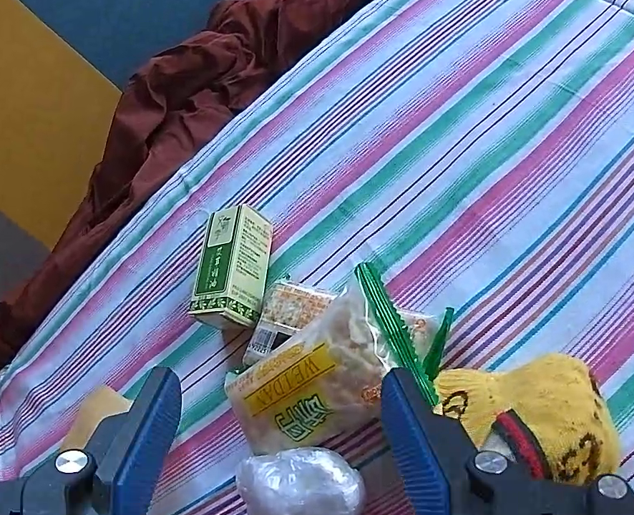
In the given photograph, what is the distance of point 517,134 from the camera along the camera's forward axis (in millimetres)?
223

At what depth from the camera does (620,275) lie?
16.3 centimetres

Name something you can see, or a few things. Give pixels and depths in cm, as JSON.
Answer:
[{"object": "sofa", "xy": [59, 46], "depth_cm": 65.5}]

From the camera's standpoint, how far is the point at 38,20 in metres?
0.615

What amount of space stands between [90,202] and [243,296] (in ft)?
1.320

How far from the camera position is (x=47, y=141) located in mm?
737

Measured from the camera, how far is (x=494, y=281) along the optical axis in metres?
0.196

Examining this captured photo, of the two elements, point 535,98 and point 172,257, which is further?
point 172,257

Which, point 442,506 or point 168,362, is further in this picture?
point 168,362

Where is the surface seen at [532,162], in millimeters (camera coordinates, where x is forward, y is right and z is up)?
(211, 116, 50)

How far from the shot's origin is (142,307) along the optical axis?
1.045 feet

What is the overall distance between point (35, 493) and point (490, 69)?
30.2 cm

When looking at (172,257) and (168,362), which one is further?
(172,257)

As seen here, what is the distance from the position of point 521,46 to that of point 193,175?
278 millimetres

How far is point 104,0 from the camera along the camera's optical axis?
2.111ft

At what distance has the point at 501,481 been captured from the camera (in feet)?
0.233

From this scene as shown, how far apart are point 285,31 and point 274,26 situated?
27 millimetres

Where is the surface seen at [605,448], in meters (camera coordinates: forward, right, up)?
(0.105, 0.090, -0.058)
